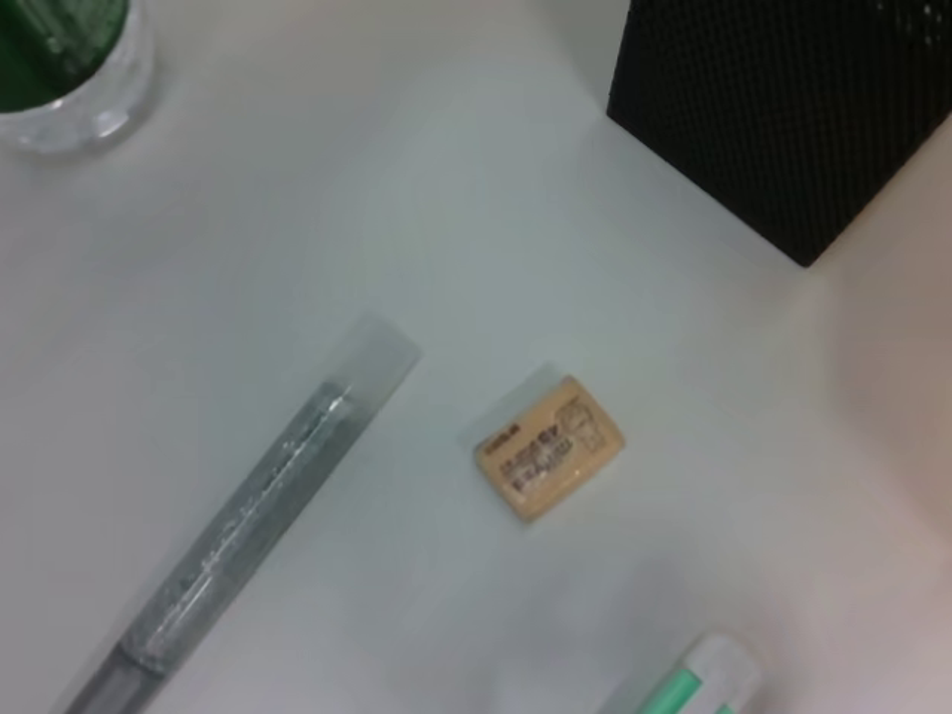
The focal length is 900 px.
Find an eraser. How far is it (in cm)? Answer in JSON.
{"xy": [552, 448], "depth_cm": 21.8}
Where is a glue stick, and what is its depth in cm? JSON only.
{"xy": [719, 680], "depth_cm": 20.8}
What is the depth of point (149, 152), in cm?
25.2
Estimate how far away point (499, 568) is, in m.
0.218
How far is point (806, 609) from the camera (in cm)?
21.4
